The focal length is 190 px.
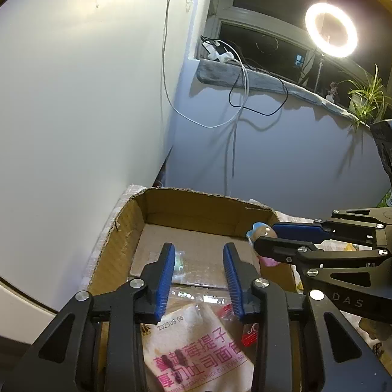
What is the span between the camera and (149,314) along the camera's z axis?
2.45 inches

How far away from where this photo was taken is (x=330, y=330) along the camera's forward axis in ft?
0.140

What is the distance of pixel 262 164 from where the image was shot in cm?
66.7

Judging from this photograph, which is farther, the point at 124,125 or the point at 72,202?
the point at 124,125

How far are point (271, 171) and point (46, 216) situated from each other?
711 millimetres

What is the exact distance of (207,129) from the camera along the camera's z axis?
61.6cm

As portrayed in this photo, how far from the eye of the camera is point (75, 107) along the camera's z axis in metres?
0.126

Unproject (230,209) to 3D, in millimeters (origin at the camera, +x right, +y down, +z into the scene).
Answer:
(40, 16, 214)

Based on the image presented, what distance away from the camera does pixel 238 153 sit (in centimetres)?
65.5

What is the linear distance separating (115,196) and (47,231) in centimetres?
15.0

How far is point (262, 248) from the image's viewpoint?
145 millimetres

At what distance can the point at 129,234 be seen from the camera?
0.190m

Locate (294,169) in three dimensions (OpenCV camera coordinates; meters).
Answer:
(0.390, -0.105, 0.655)

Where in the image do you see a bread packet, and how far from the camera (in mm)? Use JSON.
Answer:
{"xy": [193, 358], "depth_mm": 100}

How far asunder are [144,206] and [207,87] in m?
0.474

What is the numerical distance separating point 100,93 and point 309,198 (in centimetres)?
85.5

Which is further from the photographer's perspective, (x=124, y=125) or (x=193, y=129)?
(x=193, y=129)
